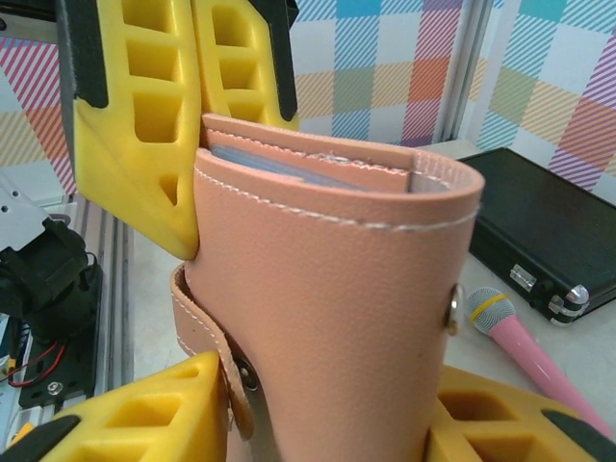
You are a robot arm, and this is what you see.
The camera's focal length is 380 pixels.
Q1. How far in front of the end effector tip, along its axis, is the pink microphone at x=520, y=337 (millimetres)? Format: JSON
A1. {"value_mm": 244}

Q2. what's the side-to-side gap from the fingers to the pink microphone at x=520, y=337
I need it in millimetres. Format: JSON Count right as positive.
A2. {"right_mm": 229}

